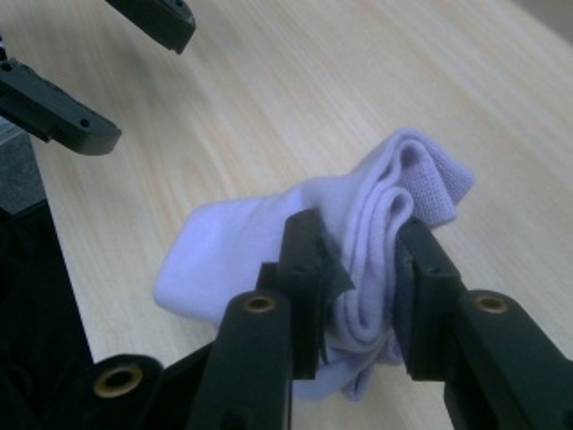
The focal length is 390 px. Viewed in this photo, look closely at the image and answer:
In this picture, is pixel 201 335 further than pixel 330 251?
Yes

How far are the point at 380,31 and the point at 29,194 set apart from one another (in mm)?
1089

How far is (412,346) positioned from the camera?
0.239 feet

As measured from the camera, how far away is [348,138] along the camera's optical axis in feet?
0.561

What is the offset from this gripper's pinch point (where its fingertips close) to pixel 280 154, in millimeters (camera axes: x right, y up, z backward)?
(-19, 33, -64)

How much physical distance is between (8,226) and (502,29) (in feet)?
1.216

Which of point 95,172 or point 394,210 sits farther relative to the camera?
point 95,172

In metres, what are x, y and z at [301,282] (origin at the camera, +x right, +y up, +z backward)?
(0.003, -0.012, -0.072)

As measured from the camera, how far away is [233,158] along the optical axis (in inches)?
7.09

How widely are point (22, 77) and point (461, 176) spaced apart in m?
0.143

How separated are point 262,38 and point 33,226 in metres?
0.244

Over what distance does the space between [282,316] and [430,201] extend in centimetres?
5.2

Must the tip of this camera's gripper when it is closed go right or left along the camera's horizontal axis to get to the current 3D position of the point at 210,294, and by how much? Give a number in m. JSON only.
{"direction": "left", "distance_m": 0.036}

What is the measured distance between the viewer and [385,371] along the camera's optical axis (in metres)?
0.132

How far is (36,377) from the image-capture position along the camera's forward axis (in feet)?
0.836

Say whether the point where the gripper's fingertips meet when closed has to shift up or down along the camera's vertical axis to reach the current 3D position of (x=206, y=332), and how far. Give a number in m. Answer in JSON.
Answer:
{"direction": "down", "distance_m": 0.038}

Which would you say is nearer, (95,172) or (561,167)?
(561,167)

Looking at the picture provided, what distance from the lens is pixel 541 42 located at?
169 mm

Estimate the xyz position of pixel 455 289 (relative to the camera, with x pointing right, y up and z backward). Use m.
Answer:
(0.031, -0.014, -0.069)

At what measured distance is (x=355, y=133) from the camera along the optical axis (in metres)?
0.171

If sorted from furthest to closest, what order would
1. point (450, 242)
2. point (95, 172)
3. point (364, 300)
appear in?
point (95, 172) > point (450, 242) > point (364, 300)

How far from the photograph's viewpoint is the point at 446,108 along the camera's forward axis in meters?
0.166

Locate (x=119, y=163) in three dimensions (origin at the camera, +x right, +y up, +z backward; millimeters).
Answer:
(-80, 25, -193)

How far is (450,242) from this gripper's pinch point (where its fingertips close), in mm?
56

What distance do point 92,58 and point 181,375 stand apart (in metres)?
0.219

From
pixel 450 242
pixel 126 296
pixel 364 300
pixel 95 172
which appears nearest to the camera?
pixel 364 300

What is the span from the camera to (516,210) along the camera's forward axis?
14.3 cm
